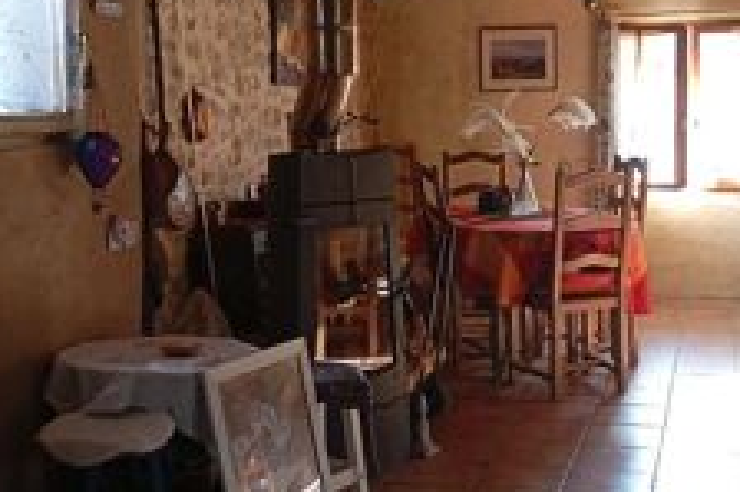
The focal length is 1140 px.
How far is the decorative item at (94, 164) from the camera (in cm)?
367.1
